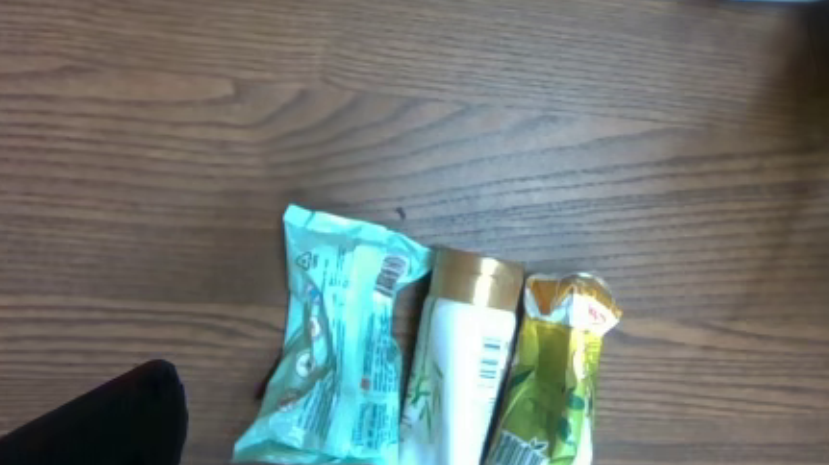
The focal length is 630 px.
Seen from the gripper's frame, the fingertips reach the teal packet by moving 7.6 centimeters to the left, 16.4 centimeters down and 15.4 centimeters forward.
